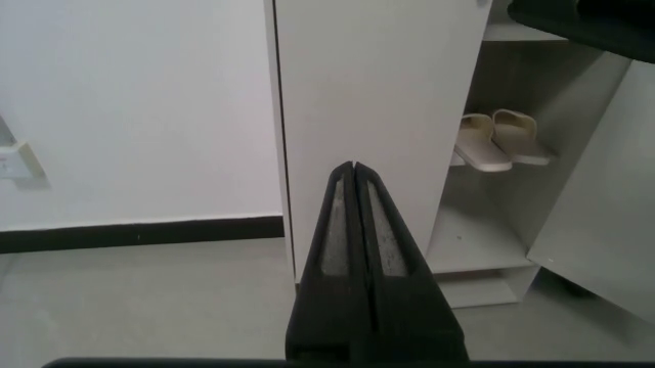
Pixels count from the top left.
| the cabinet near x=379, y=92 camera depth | 0.369 m. |
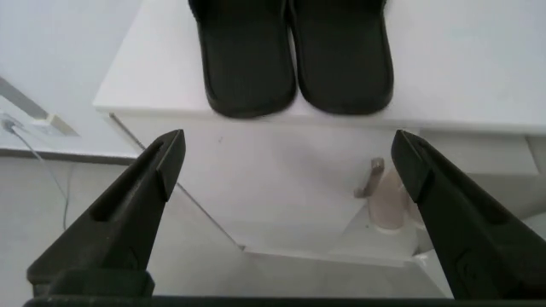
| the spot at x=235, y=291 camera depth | 0.804 m. |
